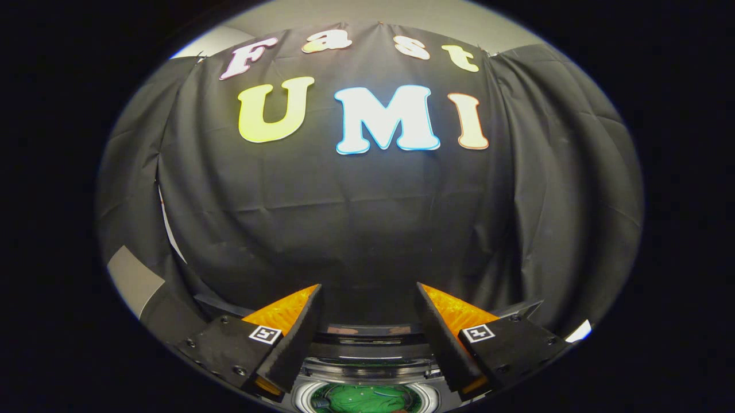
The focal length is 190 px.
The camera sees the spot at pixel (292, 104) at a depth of 53.9 cm.
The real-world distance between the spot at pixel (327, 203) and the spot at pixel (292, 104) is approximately 45.9 cm.
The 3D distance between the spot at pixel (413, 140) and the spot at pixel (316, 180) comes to 37.1 cm.
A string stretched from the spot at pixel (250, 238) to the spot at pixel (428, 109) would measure 88.7 cm.
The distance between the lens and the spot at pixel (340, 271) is 70.1 cm.
